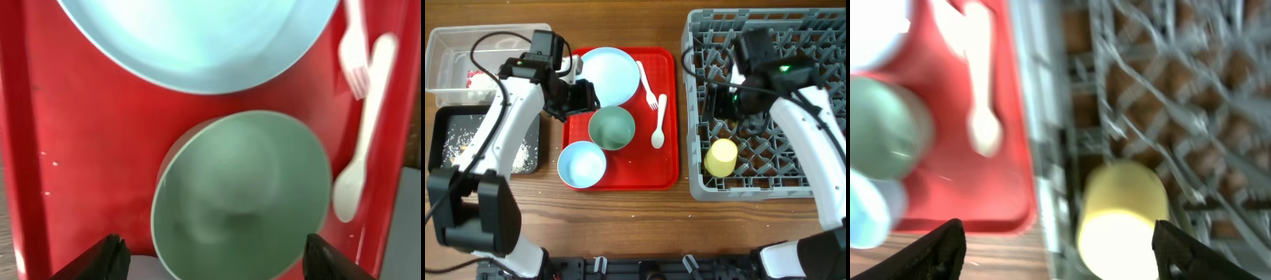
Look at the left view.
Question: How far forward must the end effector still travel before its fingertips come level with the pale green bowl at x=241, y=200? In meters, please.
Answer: 0.123 m

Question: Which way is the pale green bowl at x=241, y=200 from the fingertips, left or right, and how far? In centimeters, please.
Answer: 1.9 cm right

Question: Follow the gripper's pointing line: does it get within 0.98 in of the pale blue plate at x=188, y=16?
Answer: no

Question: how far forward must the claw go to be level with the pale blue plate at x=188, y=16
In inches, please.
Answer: 5.2 in

